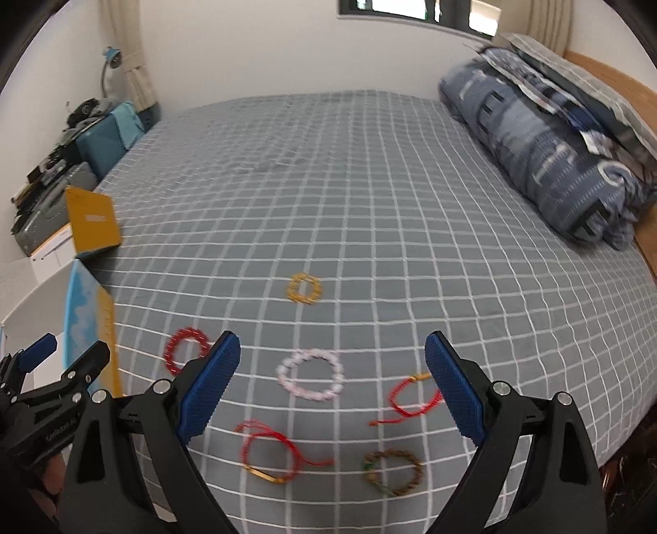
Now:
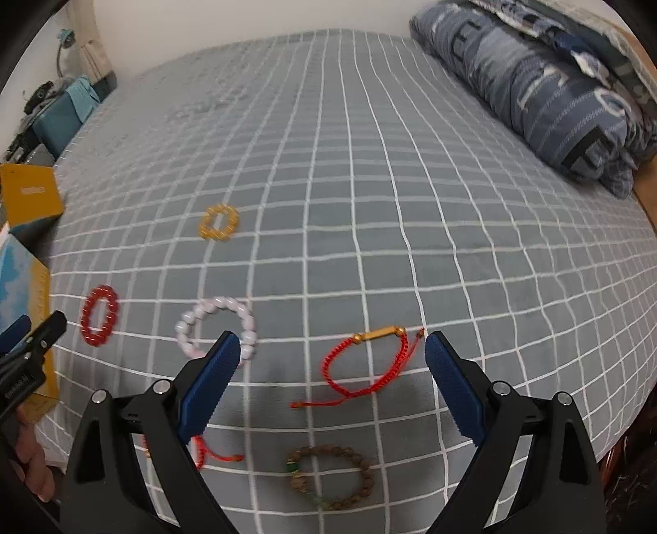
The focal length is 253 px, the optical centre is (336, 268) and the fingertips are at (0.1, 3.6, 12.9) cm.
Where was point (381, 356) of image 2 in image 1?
[428, 390]
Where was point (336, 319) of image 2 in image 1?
[399, 366]
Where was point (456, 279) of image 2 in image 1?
[478, 338]
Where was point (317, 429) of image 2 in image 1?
[386, 439]
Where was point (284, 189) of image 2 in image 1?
[354, 264]
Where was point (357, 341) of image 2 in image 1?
[413, 381]
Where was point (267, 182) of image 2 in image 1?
[340, 258]
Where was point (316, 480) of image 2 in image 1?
[384, 475]
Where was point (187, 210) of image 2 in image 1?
[272, 274]
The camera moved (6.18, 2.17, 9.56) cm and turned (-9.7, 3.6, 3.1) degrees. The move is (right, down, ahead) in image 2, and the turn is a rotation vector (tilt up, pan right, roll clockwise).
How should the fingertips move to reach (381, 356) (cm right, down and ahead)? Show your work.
In image 1: (428, 390)
Lens distortion: too large to triangulate
Depth by eye ≈ 18.9 cm
Right of the camera ≈ 3.6 cm
Down from the camera ≈ 6.9 cm
Offset = (right, down, depth) − fingertips = (3.6, 6.9, 18.9) − (0.1, 3.6, 12.9) = (3.5, 3.3, 6.0) cm
If I closed now, would that point be between the fingertips? no
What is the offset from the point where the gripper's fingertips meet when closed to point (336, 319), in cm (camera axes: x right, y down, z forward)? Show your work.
In image 1: (399, 366)
Lens distortion: too large to triangulate
Depth by eye ≈ 20.4 cm
Right of the camera = (x − centre x) × depth ÷ focal length = (336 − 336) × 20.4 ÷ 253 = 0.0 cm
Down from the camera = (y − centre y) × depth ÷ focal length = (319 − 268) × 20.4 ÷ 253 = 4.1 cm
Offset = (right, down, depth) − fingertips = (0.0, 4.1, 20.4) − (0.1, 3.6, 12.9) = (-0.1, 0.5, 7.5) cm
If I closed now, would that point be between the fingertips? no
